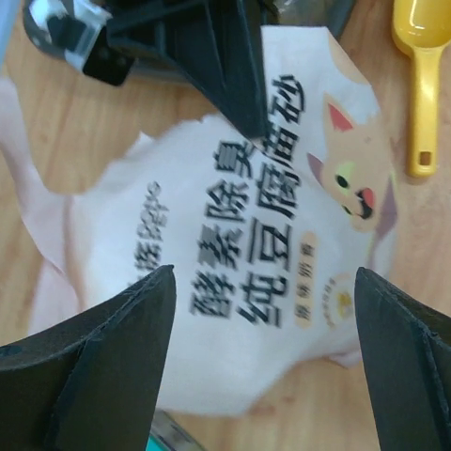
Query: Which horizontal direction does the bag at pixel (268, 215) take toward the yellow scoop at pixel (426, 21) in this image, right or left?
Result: Right
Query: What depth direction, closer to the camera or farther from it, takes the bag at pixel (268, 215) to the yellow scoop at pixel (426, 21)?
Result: Farther
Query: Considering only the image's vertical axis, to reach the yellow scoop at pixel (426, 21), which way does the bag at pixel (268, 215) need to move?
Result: Up
